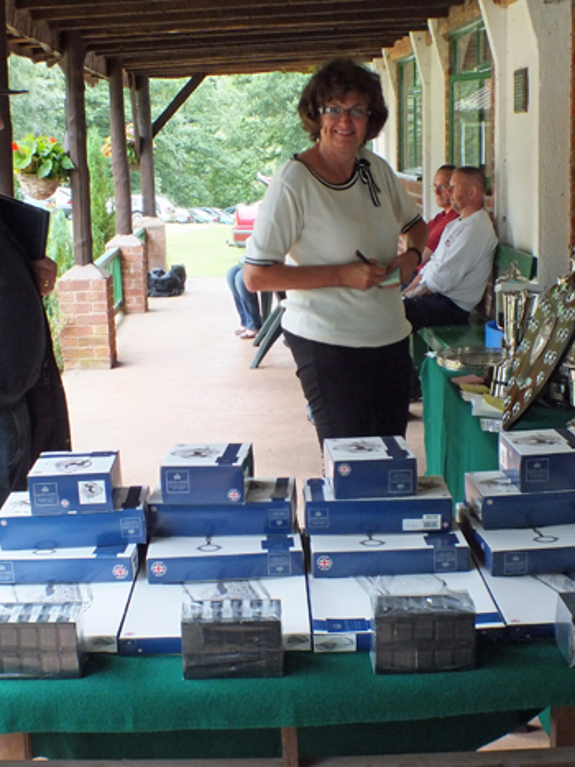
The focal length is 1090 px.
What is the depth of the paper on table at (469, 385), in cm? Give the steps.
Opposite edges: (451, 379), (489, 388)
Real span ≈ 12.2 cm
Span in the image = √((489 − 451)² + (388 − 379)²) = 39 px
Depth = focal length × real span / span in the image = 1090 × 12.2 / 39 = 341.0 cm
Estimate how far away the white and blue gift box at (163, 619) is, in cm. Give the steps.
Opposite edges: (125, 613), (309, 613)
Real span ≈ 28.7 cm
Span in the image = 309 − 125 = 184 px
Depth = focal length × real span / span in the image = 1090 × 28.7 / 184 = 170.0 cm
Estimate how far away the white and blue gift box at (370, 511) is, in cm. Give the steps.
Opposite edges: (304, 507), (453, 504)
Real span ≈ 24.8 cm
Span in the image = √((453 − 304)² + (507 − 504)²) = 149 px
Depth = focal length × real span / span in the image = 1090 × 24.8 / 149 = 181.4 cm
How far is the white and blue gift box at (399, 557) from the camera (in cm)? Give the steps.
Opposite edges: (310, 557), (470, 552)
Real span ≈ 26.0 cm
Span in the image = √((470 − 310)² + (557 − 552)²) = 160 px
Depth = focal length × real span / span in the image = 1090 × 26.0 / 160 = 177.1 cm
